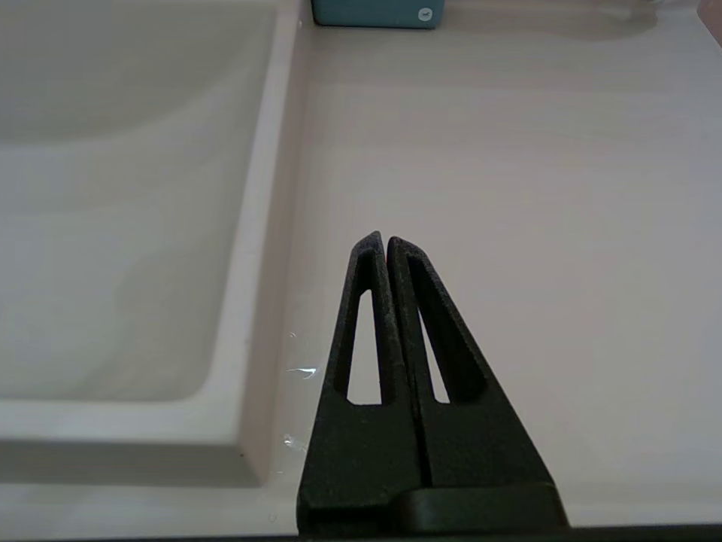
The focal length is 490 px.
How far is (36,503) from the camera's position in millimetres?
213

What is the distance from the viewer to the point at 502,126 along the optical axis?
0.292m

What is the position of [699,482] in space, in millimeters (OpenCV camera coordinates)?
(130, 81, 185)

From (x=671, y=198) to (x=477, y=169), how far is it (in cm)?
10.4

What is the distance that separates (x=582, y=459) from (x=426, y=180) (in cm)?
15.6

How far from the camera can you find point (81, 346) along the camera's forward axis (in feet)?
0.948

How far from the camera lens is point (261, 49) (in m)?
0.312

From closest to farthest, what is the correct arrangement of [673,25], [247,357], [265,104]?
1. [247,357]
2. [265,104]
3. [673,25]

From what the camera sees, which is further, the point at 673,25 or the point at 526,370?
the point at 673,25

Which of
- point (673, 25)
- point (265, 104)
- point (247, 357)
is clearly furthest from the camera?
point (673, 25)

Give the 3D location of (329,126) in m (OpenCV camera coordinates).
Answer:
(-0.019, -0.088, 0.293)

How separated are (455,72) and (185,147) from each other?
19.2 centimetres

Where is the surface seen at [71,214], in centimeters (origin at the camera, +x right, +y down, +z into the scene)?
(-21.0, -4.1, 34.6)

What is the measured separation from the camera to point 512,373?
0.211 m

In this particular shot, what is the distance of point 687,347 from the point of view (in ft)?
0.707

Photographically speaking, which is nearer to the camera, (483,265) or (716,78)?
(483,265)

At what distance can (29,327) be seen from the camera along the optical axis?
0.985ft

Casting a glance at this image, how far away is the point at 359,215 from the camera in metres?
0.257

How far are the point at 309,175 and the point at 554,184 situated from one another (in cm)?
13.6

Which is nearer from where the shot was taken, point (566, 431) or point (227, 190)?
point (566, 431)

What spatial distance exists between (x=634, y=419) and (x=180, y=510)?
0.189 metres

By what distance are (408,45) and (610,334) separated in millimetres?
235

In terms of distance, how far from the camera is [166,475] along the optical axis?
0.632 feet
